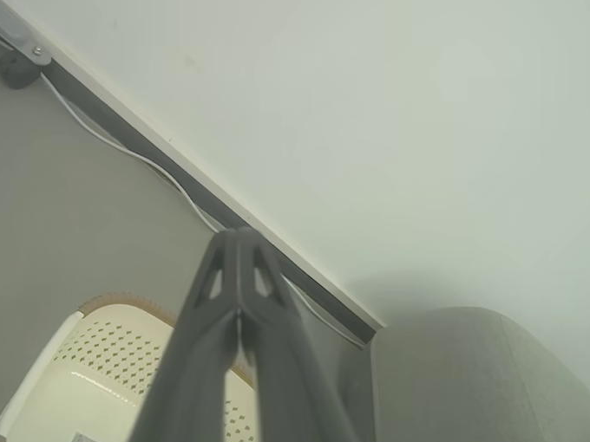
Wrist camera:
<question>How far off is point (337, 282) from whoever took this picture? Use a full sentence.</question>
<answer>The estimated depth of point (337, 282) from the camera is 93.7 cm.</answer>
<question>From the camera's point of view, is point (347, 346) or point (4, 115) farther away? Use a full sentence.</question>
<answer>Comparing how far point (4, 115) and point (347, 346) are from the camera, the farther is point (347, 346).</answer>
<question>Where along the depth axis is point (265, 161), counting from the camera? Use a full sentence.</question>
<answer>The estimated depth of point (265, 161) from the camera is 76.4 cm.</answer>
